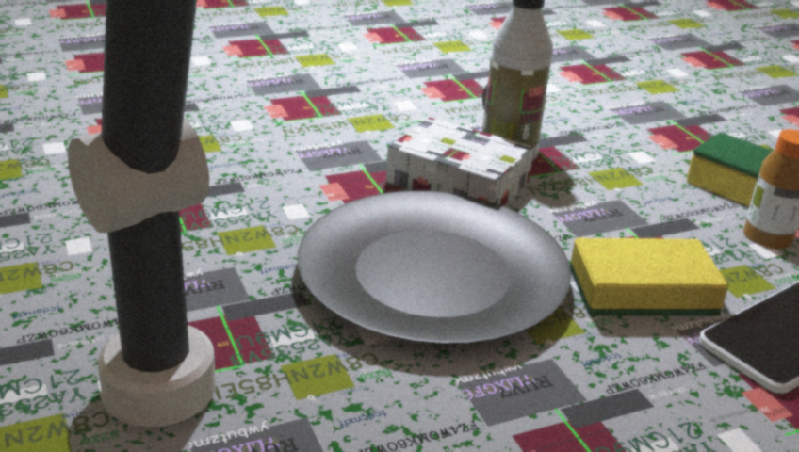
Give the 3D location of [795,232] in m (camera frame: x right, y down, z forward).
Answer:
(0.344, 0.005, 0.825)

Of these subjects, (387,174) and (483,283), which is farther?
(387,174)

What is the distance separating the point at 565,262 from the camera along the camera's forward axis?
0.757 meters

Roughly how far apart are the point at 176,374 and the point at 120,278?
7.4 cm

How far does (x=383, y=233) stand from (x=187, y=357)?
24.4cm

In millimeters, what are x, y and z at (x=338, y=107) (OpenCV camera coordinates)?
(-66, -128, 1025)

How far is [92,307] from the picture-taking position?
27.50 inches

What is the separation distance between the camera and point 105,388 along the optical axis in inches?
23.27

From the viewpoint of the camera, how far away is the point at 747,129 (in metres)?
1.038

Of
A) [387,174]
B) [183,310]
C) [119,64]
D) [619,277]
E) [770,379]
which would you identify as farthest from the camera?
[387,174]

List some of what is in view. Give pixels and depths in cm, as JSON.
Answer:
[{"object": "bottle", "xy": [519, 75], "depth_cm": 88.7}, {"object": "sponge", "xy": [647, 277], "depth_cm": 72.2}]

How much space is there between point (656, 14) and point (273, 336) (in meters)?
0.907

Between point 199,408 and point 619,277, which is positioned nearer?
point 199,408

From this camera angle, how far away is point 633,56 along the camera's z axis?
1214mm

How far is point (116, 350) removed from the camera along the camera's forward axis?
604 millimetres

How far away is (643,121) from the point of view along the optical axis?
3.417 feet

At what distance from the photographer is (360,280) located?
2.432ft

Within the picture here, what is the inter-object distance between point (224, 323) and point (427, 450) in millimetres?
188
